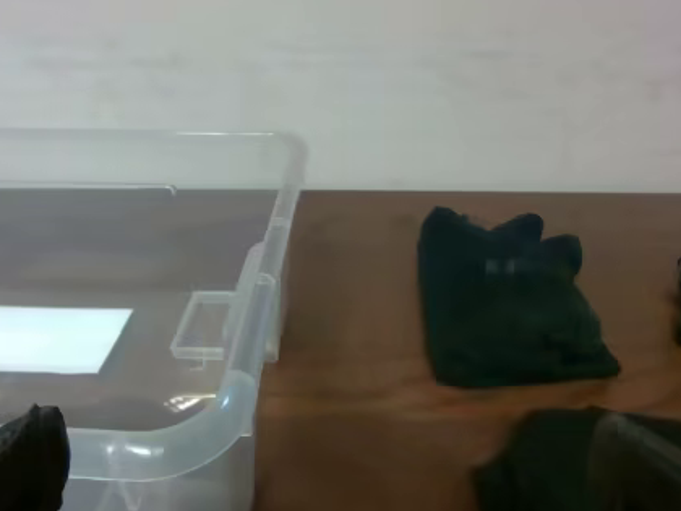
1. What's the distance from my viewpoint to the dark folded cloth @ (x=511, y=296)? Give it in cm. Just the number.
37.5
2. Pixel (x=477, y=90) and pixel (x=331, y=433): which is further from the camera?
pixel (x=477, y=90)
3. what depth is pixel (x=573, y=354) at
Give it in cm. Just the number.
34.5
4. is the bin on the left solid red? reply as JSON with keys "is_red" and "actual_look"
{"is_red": false, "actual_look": "clear, see-through plastic"}
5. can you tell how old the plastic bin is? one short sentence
No, the photo doesn't show how old the bin is.
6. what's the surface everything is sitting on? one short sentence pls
It's a brown, wood-look surface.
